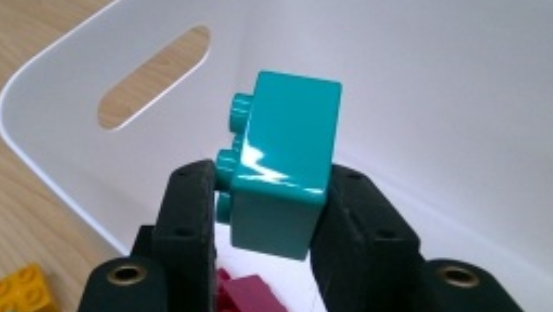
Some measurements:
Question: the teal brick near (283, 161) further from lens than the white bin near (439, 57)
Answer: no

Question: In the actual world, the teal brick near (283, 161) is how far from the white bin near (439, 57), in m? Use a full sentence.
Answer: The 3D distance between the teal brick near (283, 161) and the white bin near (439, 57) comes to 0.175 m.

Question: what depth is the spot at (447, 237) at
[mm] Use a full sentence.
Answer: The distance from the camera to the spot at (447, 237) is 289 mm.

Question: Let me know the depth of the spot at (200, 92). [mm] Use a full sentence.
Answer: Seen from the camera, the spot at (200, 92) lies at a depth of 288 mm.

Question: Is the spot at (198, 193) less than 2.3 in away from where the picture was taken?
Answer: no

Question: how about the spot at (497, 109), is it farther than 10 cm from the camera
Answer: yes

